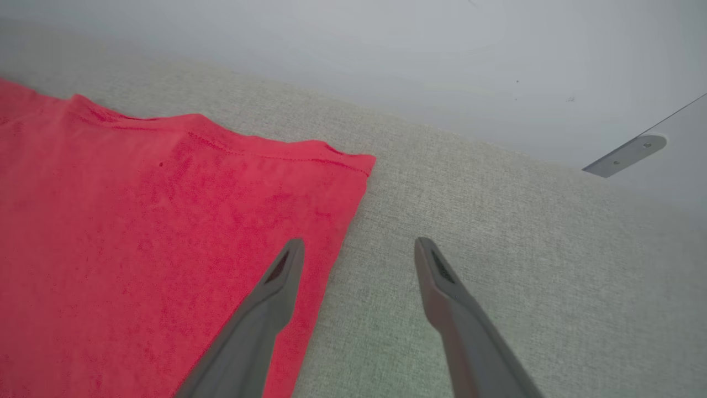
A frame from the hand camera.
need distance the pale wall near (387, 55) to the spot at pixel (172, 36)
0.285 metres

Say the depth of the pale wall near (387, 55).
0.317 metres

I'm trying to tell which is farther from the camera, the spot at pixel (583, 280) or the spot at pixel (97, 51).
the spot at pixel (97, 51)

Report the depth value at the spot at pixel (104, 225).
0.173 metres

Which has the larger depth value, the spot at pixel (172, 36) or the spot at pixel (129, 276)?
the spot at pixel (172, 36)

Camera distance of the spot at pixel (270, 195)?
0.191 metres

Let me know the depth of the spot at pixel (400, 307).
0.167 metres

